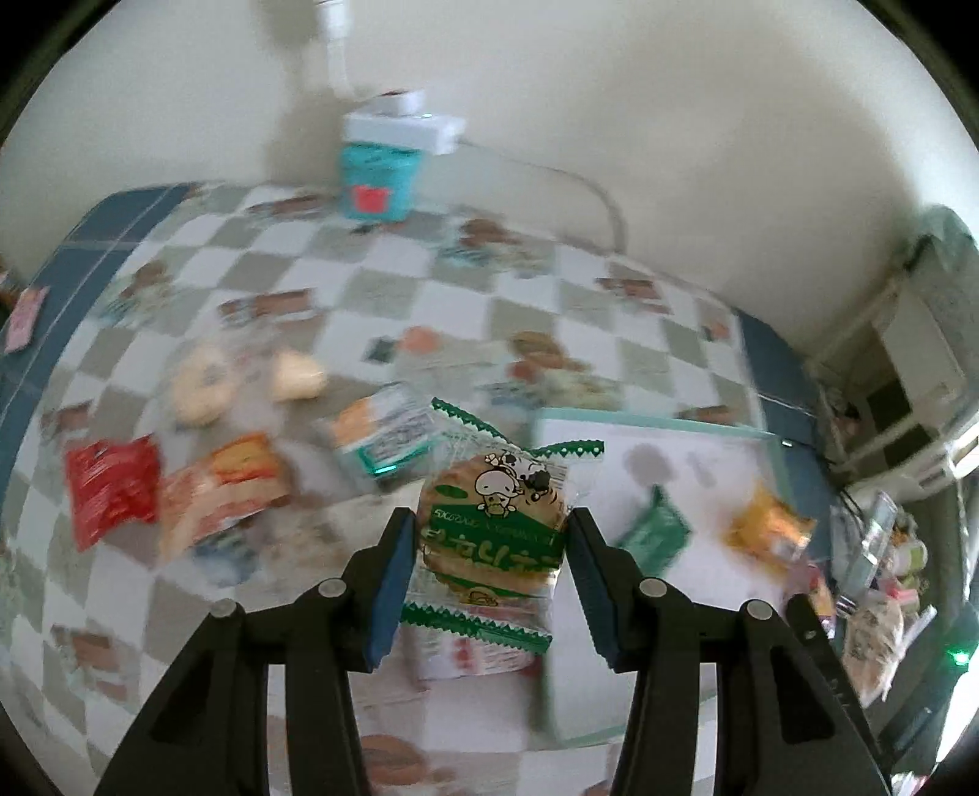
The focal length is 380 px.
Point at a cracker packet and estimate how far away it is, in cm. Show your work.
Position in the image: (494, 504)
Edge pixels: (418, 509), (564, 548)
Span in the image = √((564 − 418)² + (548 − 509)²) = 151 px
True span ≈ 4.4 cm
Depth = focal length × true span / span in the image = 380 × 4.4 / 151 = 11.1 cm
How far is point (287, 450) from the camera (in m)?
0.234
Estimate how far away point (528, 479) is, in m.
0.106
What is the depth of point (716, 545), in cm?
27.9
